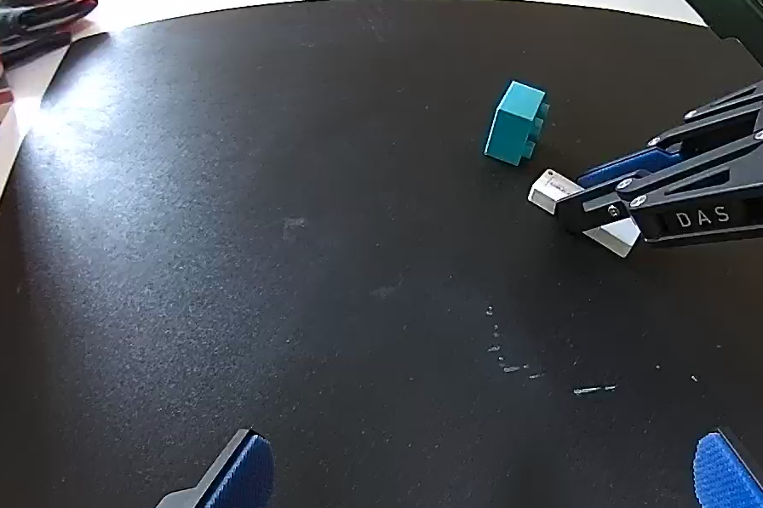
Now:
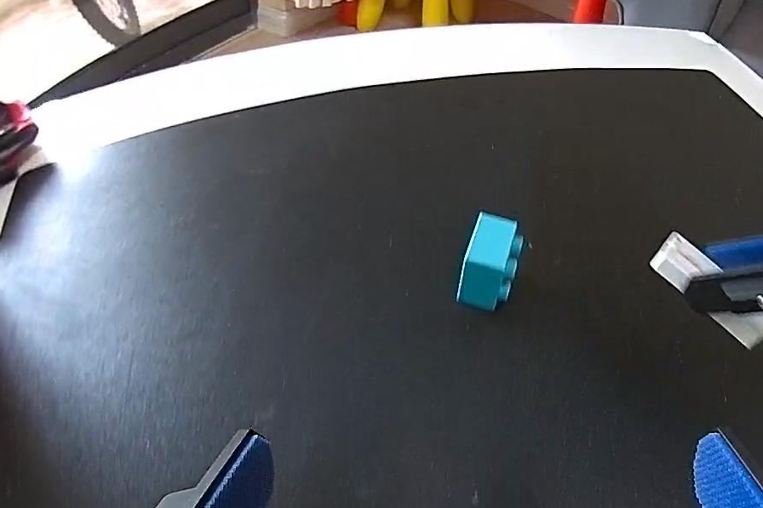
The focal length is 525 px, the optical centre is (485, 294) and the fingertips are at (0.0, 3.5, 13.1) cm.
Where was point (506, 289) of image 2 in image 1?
[530, 148]
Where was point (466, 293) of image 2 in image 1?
[493, 147]
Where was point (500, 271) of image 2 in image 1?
[528, 125]
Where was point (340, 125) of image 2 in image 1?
[383, 20]
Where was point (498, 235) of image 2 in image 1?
[528, 97]
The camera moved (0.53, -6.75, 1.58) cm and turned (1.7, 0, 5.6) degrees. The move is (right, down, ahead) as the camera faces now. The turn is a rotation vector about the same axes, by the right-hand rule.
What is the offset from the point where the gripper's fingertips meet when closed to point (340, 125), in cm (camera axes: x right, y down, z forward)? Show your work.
Match in image 1: (383, 20)
Lens distortion: too large to triangulate
Estimated depth ≈ 33.0 cm
Right of the camera ≈ -9.8 cm
Down from the camera ≈ -11.4 cm
Offset = (right, down, depth) - fingertips = (-9.8, -11.4, 33.0) - (0.0, 3.5, 13.1) = (-9.8, -14.9, 19.9) cm
Would the fingertips close on that exact spot? no
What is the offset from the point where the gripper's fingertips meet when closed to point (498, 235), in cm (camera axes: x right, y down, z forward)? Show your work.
Match in image 1: (528, 97)
Lens distortion: too large to triangulate
Estimated depth ≈ 24.1 cm
Right of the camera = (x - centre x) · depth / focal length = (498 - 485) · 24.1 / 525 = 0.6 cm
Down from the camera = (y - centre y) · depth / focal length = (235 - 294) · 24.1 / 525 = -2.7 cm
Offset = (right, down, depth) - fingertips = (0.6, -2.7, 24.1) - (0.0, 3.5, 13.1) = (0.6, -6.2, 11.0) cm
Would the fingertips close on that exact spot? no
